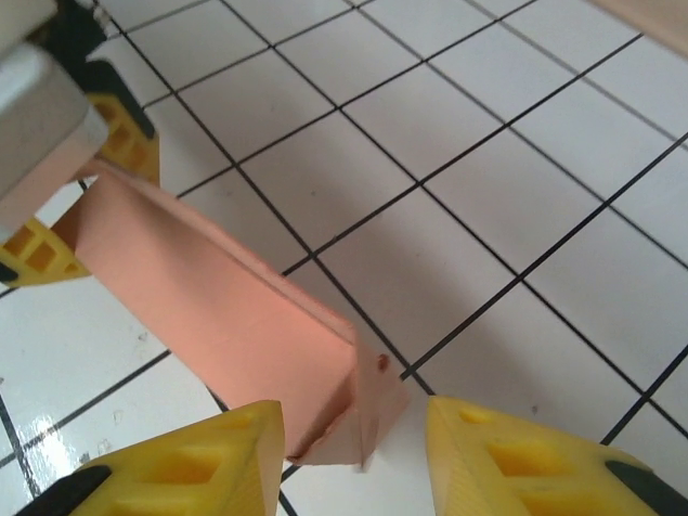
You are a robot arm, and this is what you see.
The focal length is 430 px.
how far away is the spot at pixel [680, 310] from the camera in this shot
280 millimeters or so.
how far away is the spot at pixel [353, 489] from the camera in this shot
227 millimeters or so.
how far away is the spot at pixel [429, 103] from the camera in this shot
365 millimeters or so.
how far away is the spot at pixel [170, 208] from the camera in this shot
166 millimeters or so.
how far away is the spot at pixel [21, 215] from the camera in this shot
99 millimeters or so.
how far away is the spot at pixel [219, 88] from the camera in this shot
368 millimeters or so.
